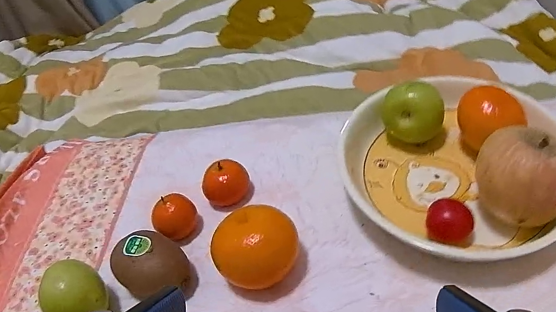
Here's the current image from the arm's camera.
### Would the kiwi have to move rightward in the image to sit directly above or below the small red fruit seen at <450, 222>?
[a] yes [b] no
a

### If y increases upward from the bottom of the image, is the y of the green apple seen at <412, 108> minus the y of the small red fruit seen at <450, 222> positive or negative?
[a] positive [b] negative
a

### In which direction, rightward or leftward from the camera, would a sideways sweep of the small red fruit seen at <450, 222> bring it into contact with the kiwi?
[a] rightward [b] leftward
b

### Which way should the wrist camera pan, left or right, to bring the green apple to the middle of the image?
[a] right [b] left
a

### In a NumPy image array indexed as img[row, col] with row 0 at the top, is the row index of the kiwi larger than that of the green apple?
[a] no [b] yes
b

### Is the strip of image to the left of the green apple narrower than the strip to its right?
[a] no [b] yes
a

